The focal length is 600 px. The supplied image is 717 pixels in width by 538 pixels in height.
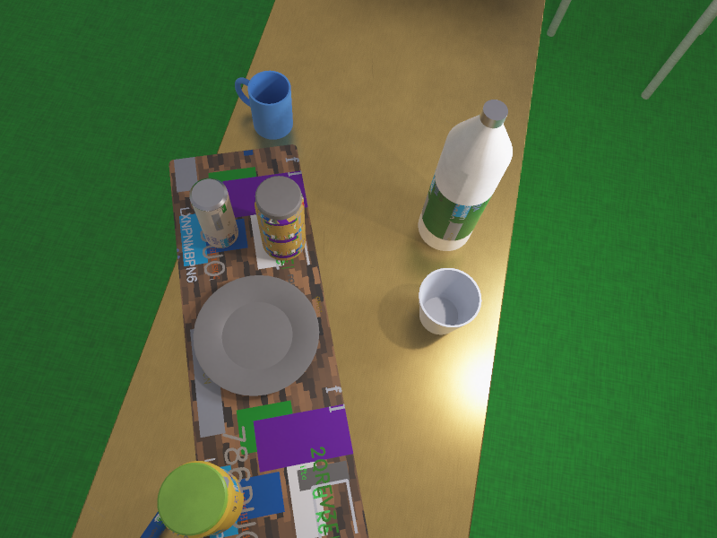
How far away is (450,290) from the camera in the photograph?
0.922 m

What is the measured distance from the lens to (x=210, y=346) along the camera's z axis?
2.906 feet

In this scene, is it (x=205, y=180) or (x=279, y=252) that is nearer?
(x=205, y=180)

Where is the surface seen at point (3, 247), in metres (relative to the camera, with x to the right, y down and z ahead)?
(-0.972, -0.060, 1.648)

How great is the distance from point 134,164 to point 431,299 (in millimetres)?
1186

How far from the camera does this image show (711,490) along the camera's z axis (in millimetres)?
1519

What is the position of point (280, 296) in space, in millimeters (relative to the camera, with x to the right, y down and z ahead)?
(-120, 42, 922)

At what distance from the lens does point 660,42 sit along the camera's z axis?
2.080 metres

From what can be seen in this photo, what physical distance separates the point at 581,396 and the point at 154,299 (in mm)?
1165

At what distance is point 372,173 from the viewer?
3.372 ft

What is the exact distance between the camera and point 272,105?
0.956 meters

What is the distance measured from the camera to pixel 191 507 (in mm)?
678

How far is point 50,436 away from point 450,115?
3.963 feet

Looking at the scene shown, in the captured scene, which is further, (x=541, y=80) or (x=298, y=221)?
(x=541, y=80)

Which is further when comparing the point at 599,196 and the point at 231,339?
the point at 599,196

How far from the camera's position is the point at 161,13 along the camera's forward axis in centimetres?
199.2

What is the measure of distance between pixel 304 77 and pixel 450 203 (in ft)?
1.393

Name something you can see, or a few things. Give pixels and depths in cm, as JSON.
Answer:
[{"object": "can", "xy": [214, 212], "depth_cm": 84.3}, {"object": "bottle", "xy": [466, 177], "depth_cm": 77.5}, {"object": "jar", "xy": [280, 217], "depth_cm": 81.9}]
